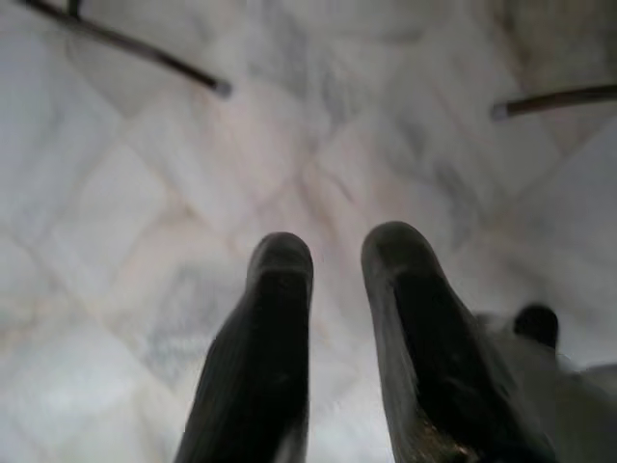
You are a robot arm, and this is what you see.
Point (54, 166) has a depth from the camera of 74.3 cm.
Point (21, 321) is at a depth of 69.2 cm.
Going straight from point (54, 166) to point (16, 244) covers 15.9 cm.
Point (460, 253) sits 64.8 cm from the camera.
As far as I can tell, point (350, 232) is 66.0 cm from the camera.
The depth at point (16, 244) is 70.6 cm.
